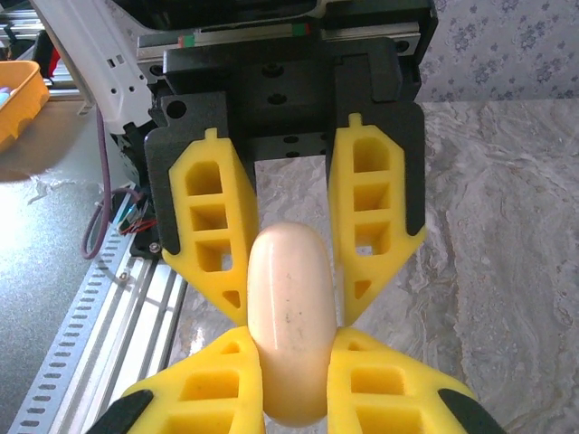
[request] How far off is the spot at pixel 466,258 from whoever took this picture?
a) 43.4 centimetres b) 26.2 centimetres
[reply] a)
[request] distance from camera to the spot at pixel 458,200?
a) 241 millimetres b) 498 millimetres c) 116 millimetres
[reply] b)
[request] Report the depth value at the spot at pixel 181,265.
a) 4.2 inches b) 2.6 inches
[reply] a)
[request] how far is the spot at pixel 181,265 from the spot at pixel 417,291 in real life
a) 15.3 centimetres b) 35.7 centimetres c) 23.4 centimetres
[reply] b)
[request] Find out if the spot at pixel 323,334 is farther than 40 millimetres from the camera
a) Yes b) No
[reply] a)
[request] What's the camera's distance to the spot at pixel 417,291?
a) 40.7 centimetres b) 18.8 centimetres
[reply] a)
